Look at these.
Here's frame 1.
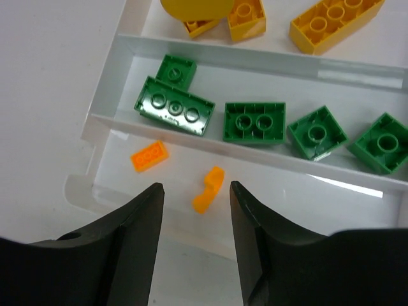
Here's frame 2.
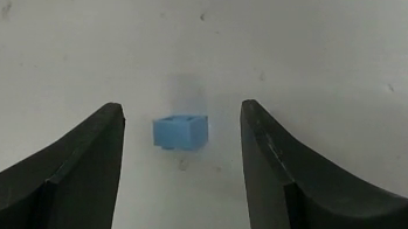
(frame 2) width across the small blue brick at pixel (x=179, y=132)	1.3 cm
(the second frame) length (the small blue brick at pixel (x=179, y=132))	2.1 cm
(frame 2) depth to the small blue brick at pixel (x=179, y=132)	17.2 cm
